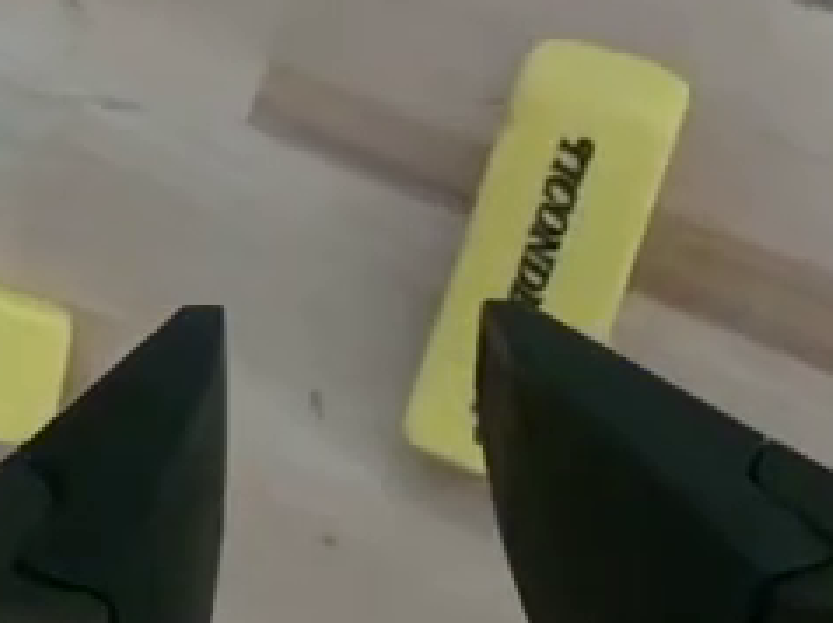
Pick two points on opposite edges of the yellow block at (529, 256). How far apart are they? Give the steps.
True size ≈ 2.1 cm
Edge pixels: (468, 236), (624, 288)
Apparent size = √((624 − 468)² + (288 − 236)²) = 164 px
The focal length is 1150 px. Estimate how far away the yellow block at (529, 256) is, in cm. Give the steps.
Depth = focal length × true size ÷ apparent size = 1150 × 2.1 ÷ 164 = 14.7 cm
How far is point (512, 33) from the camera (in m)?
0.16
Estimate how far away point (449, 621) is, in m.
0.16
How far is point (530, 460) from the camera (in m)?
0.09
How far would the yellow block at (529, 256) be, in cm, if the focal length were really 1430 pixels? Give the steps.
Depth = focal length × true size ÷ apparent size = 1430 × 2.1 ÷ 164 = 18.3 cm
